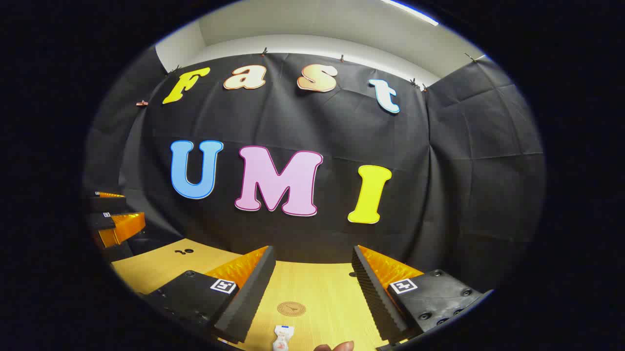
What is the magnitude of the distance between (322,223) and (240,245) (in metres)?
0.408

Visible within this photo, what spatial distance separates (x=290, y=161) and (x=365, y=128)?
333mm

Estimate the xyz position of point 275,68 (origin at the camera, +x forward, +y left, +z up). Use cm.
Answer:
(48.0, 15.9, 53.0)

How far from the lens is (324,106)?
1.794 ft

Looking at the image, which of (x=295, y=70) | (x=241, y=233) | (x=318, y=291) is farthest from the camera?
(x=241, y=233)

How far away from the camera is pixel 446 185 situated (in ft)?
1.834

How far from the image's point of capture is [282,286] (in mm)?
387

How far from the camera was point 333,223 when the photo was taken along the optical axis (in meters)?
0.632

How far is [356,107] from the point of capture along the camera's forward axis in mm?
552

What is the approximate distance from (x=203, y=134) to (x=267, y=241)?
60.6cm

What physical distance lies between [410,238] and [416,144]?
560 mm

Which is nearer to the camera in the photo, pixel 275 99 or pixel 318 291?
pixel 318 291

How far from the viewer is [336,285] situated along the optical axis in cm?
35.9

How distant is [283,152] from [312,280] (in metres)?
0.522

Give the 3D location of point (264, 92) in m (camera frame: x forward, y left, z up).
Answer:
(0.515, 0.196, 0.398)

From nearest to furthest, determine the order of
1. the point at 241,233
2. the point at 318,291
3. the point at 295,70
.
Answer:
the point at 318,291, the point at 295,70, the point at 241,233

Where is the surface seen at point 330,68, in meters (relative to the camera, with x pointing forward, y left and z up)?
(0.498, -0.073, 0.528)

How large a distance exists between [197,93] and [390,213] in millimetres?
1108

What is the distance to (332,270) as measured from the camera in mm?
447

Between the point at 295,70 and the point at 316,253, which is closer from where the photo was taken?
the point at 295,70

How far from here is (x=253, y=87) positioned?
50.1cm

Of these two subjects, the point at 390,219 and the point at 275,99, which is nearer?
the point at 275,99

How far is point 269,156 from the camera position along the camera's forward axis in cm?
57.4
